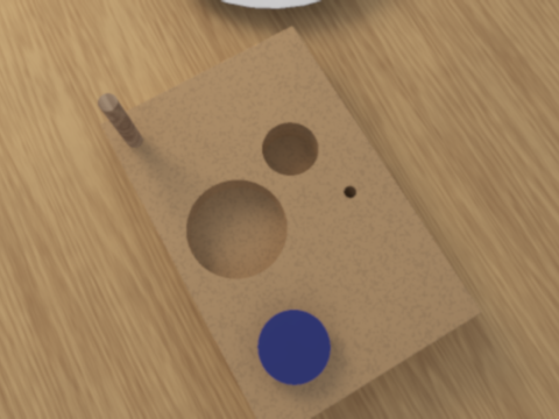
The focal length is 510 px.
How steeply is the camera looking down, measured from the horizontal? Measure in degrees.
~76 deg
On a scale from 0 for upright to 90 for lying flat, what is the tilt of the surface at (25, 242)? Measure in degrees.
~90 deg
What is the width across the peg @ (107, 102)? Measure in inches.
~0.4 inches
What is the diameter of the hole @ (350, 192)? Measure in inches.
~0.3 inches
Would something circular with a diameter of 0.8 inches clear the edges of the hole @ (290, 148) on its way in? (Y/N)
Y
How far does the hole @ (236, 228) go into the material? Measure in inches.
~0.6 inches
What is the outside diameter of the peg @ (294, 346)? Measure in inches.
~1.4 inches
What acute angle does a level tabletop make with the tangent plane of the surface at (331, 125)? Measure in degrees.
~0 deg
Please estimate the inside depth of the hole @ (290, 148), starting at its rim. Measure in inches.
~0.8 inches
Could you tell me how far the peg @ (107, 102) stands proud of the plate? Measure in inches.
~1.9 inches
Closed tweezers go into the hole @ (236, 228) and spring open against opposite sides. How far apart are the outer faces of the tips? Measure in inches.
~2.1 inches
